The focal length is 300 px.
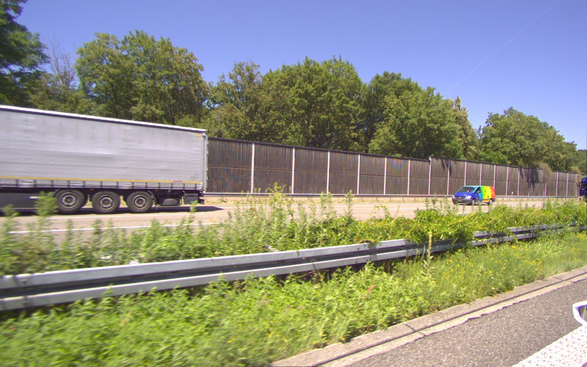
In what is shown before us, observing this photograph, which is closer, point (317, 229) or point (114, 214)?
point (317, 229)

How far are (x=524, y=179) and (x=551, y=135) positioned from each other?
64.8 feet

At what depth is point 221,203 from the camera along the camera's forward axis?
19.7 meters

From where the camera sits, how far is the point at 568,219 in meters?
8.95

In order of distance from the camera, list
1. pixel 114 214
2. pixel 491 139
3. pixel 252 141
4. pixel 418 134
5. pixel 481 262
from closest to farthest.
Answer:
1. pixel 481 262
2. pixel 114 214
3. pixel 252 141
4. pixel 418 134
5. pixel 491 139

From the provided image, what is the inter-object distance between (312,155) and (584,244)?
74.2 feet

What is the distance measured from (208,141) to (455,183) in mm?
37149

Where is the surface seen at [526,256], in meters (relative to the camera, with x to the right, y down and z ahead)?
(4.55, 1.34, 5.94)

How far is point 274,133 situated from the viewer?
28.5 meters

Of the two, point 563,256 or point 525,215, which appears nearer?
point 563,256

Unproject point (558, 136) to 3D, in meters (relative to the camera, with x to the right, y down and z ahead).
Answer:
(56.18, -10.05, 64.47)

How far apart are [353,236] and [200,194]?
12.9 meters

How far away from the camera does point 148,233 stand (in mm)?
3598

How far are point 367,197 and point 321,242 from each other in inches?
1151

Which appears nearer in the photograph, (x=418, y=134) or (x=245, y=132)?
(x=245, y=132)

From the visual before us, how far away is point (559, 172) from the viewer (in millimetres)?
60321

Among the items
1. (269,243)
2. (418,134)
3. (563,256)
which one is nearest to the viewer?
(269,243)

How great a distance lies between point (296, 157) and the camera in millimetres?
27811

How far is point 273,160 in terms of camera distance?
26.6m

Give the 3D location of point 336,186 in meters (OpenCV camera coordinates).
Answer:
(4.08, 0.08, 30.38)

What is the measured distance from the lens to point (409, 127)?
38134 millimetres

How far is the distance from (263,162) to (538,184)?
177 feet

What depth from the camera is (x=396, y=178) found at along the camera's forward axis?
3499 centimetres
